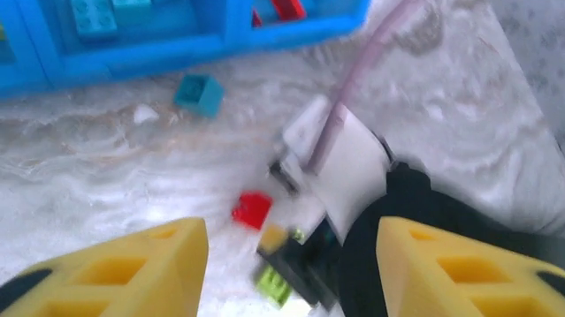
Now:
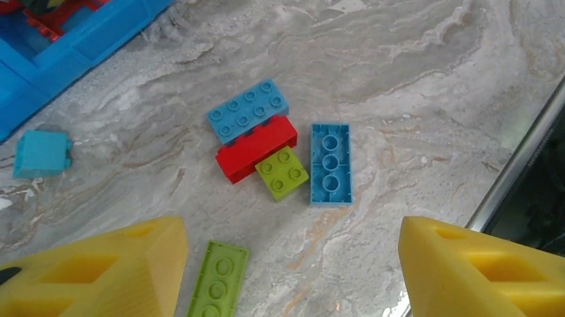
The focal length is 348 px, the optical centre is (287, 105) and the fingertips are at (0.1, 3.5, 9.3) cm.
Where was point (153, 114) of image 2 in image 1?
[285, 111]
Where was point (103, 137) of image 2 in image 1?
[244, 106]
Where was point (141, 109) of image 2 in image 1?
[277, 101]
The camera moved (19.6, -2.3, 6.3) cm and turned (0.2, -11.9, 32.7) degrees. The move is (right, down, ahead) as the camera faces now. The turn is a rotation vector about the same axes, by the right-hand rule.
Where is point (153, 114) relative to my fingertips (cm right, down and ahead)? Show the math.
In image 1: (285, 111)
Lens distortion: small
Without the rotation = (285, 111) rotated by (-0.2, 11.9, -32.7) degrees = (358, 92)
Parallax in x = 358 − 153 = 205 px
Pixels from centre = 358 − 287 = 71 px
Depth = (focal length × move right − pixels from centre × move ahead) ÷ parallax = (348 × 19.6 − 71 × 6.3) ÷ 205 = (6820.8 − 447.3) ÷ 205 = 6373.5 ÷ 205 = 31.1 cm
Right of the camera = (x − centre x) × depth ÷ focal length = (153 − 287) × 31.1 ÷ 348 = -12.0 cm
Down from the camera = (y − centre y) × depth ÷ focal length = (114 − 105) × 31.1 ÷ 348 = 0.8 cm
From the fingertips = (right, down, depth) − fingertips = (-12.0, 0.8, 31.1) − (0.1, 3.5, 9.3) = (-12.1, -2.7, 21.8) cm
Is that point where the fingertips would close? no
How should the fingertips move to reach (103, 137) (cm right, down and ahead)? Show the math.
In image 1: (244, 106)
Lens distortion: small
Without the rotation = (244, 106) rotated by (-0.2, 11.9, -32.7) degrees = (320, 110)
Parallax in x = 320 − 103 = 217 px
Pixels from centre = 320 − 287 = 33 px
Depth = (focal length × move right − pixels from centre × move ahead) ÷ parallax = (348 × 19.6 − 33 × 6.3) ÷ 217 = (6820.8 − 207.9) ÷ 217 = 6612.9 ÷ 217 = 30.5 cm
Right of the camera = (x − centre x) × depth ÷ focal length = (103 − 287) × 30.5 ÷ 348 = -16.1 cm
Down from the camera = (y − centre y) × depth ÷ focal length = (137 − 105) × 30.5 ÷ 348 = 2.8 cm
From the fingertips = (right, down, depth) − fingertips = (-16.1, 2.8, 30.5) − (0.1, 3.5, 9.3) = (-16.2, -0.7, 21.2) cm
Is that point where the fingertips would close? no
